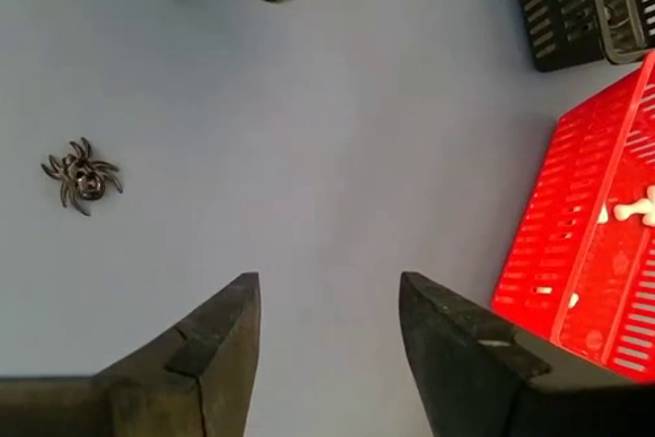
Looking at the gripper, is the red plastic basket at (567, 227) off to its left or its right?
Answer: Right
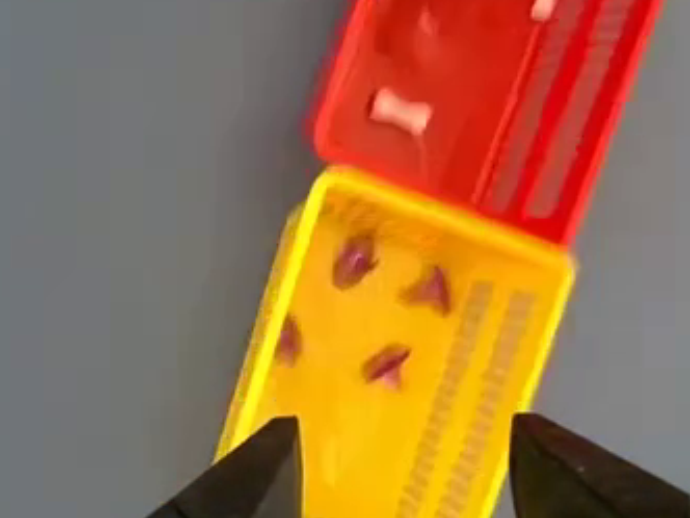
Looking at the gripper, is the red basket at (487, 73) off to its left or its right?
Answer: Right
